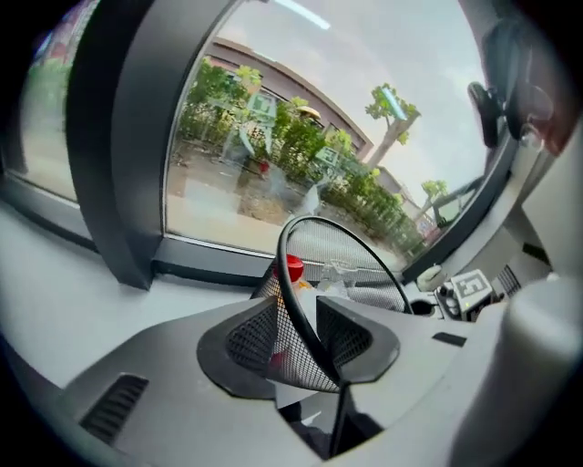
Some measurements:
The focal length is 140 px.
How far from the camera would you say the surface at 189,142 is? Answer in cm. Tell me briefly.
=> From where the picture was taken, the surface at 189,142 is about 18.0cm away.
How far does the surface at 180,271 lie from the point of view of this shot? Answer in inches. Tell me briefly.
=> Along the camera's viewing axis, the surface at 180,271 is 8.2in out.
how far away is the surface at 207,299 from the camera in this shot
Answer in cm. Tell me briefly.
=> In camera coordinates, the surface at 207,299 has a depth of 22.5cm.
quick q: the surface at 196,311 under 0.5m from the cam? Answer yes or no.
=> yes
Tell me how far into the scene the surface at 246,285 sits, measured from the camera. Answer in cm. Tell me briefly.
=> Looking through the camera, the surface at 246,285 is about 29.4cm away.
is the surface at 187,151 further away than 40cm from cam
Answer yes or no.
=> no
